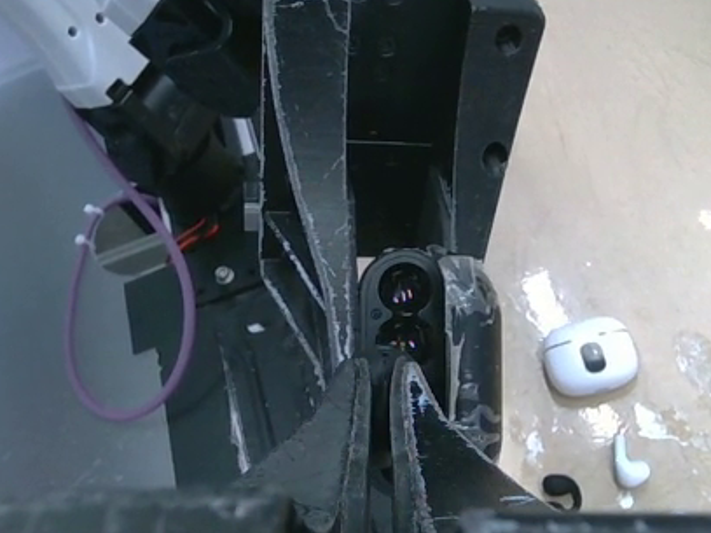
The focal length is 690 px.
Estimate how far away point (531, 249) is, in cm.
47.7
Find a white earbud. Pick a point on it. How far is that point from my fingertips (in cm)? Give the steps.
Where the fingertips would meet: pixel (382, 374), depth: about 14.9 cm
White earbud: pixel (633, 472), depth: about 38.1 cm
Ahead = object depth - fingertip depth = 38.1 - 14.9 = 23.2 cm
Right of the fingertips: about 13.7 cm
Down from the fingertips: about 8.3 cm
Straight-line distance = sqrt(ahead^2 + right^2 + down^2) = sqrt(23.2^2 + 13.7^2 + 8.3^2) = 28.2 cm
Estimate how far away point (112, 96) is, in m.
0.41
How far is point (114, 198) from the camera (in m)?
0.57
